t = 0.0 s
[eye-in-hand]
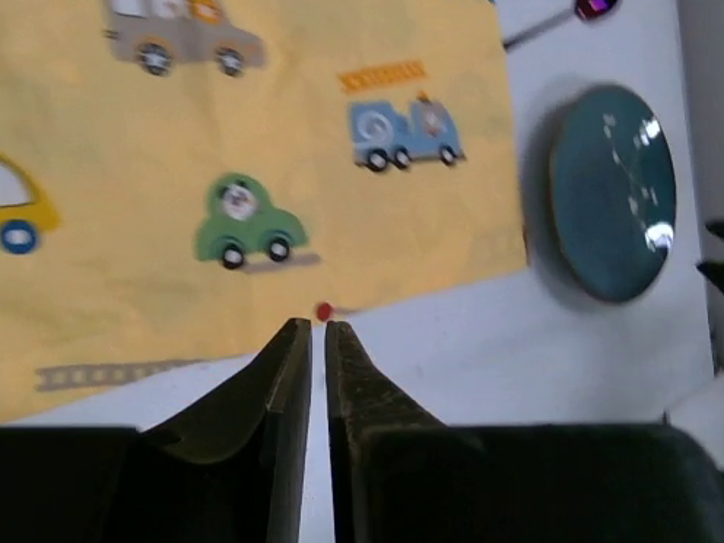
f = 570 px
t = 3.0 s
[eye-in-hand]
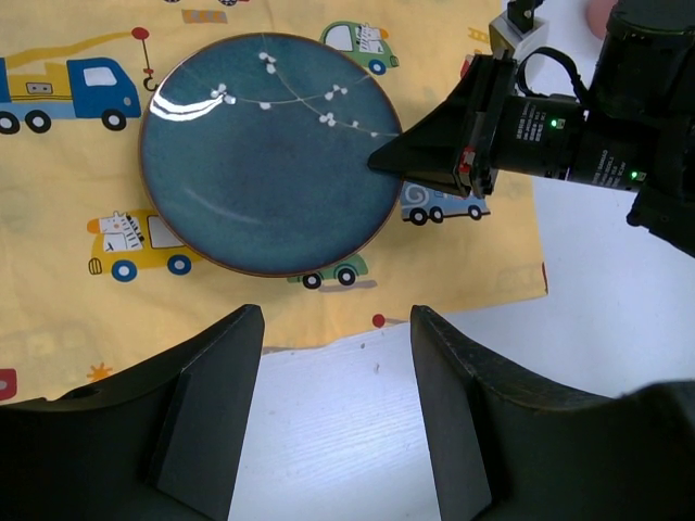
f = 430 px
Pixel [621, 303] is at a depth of 56 cm.
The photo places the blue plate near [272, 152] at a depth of 37 cm.
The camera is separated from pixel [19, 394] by 33 cm.
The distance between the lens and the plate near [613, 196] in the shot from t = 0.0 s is 60 cm.
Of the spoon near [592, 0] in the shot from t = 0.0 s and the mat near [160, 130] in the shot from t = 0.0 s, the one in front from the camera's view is the mat.
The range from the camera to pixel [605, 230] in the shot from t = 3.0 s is 56 cm.
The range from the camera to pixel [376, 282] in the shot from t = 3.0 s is 44 cm.
